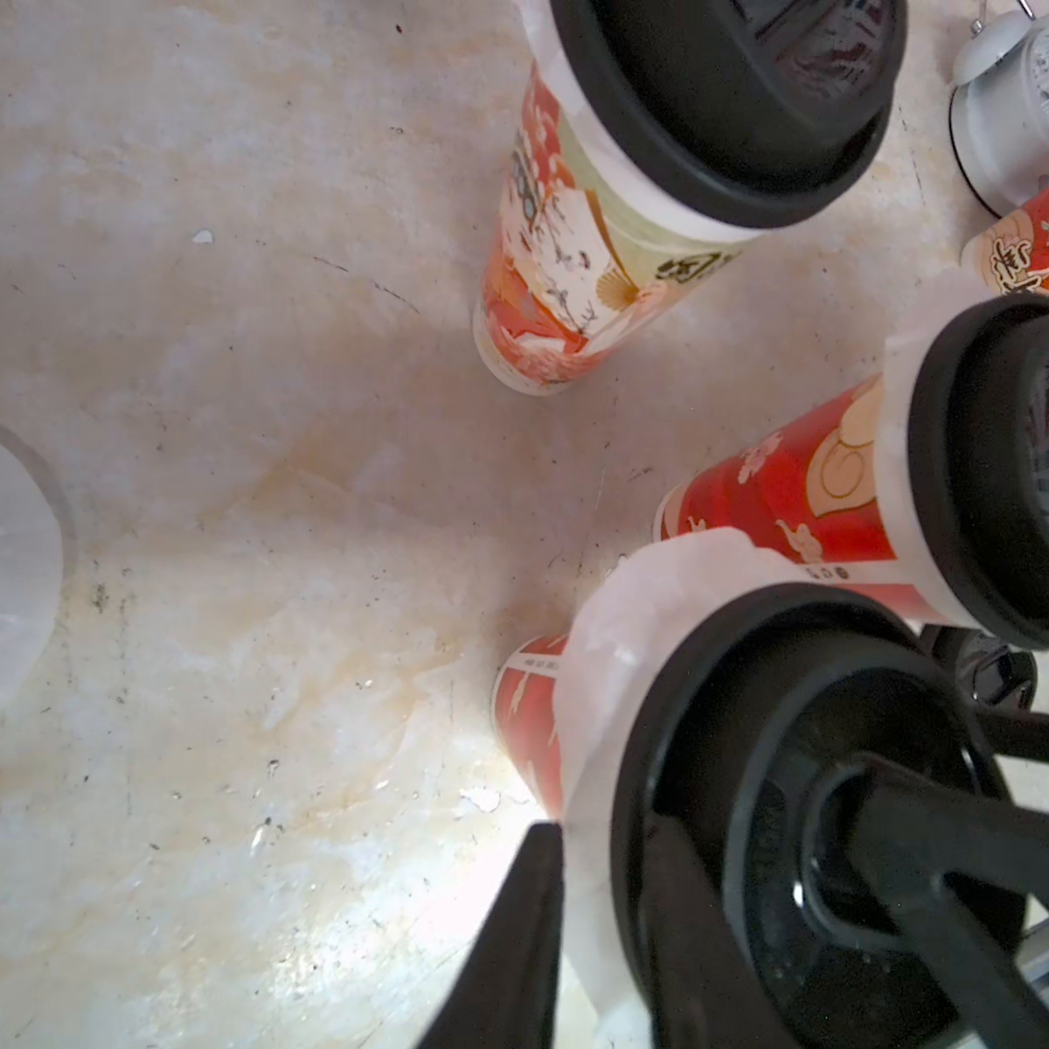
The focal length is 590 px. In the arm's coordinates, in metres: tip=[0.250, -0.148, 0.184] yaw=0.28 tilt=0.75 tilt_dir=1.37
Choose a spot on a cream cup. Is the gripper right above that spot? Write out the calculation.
Cream cup: pixel (614, 229)
Where the gripper would land: (600, 851)
Gap right in the picture: about 0.017 m
Gap up in the picture: about 0.128 m
Picture right, in the arm's axes = (cos(yaw), sin(yaw)) = (cos(0.28), sin(0.28)) = (0.961, 0.276)
Picture up, in the arm's axes = (-sin(yaw), cos(yaw)) = (-0.276, 0.961)
Move = gap right * picture right + gap up * picture up = 0.017 * (0.961, 0.276) + 0.128 * (-0.276, 0.961) = (-0.019, 0.128) m
New position = tip + move = (0.250, -0.148) + (-0.019, 0.128) = (0.231, -0.020) m
Distance to move = sqrt((-0.019)^2 + 0.128^2) = 0.129 m
Lined up (within 0.02 m)? 0.129 >= 0.02, so no
